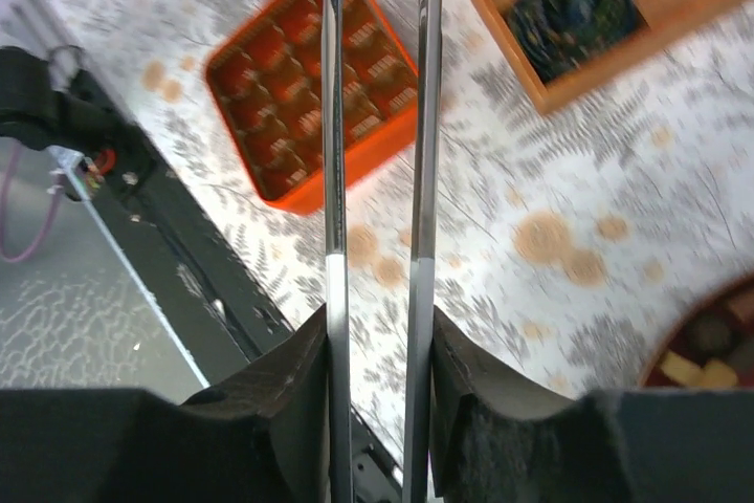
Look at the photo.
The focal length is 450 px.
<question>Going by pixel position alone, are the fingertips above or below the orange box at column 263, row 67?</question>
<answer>below</answer>
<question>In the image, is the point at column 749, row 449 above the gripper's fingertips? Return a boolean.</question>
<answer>false</answer>
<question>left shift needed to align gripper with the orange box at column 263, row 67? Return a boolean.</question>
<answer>true</answer>
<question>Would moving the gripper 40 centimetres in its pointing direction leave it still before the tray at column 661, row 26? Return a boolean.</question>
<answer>false</answer>
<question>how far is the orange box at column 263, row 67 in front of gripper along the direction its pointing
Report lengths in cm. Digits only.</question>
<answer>35</answer>
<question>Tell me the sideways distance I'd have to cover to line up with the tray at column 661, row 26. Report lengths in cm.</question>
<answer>20 to the right</answer>
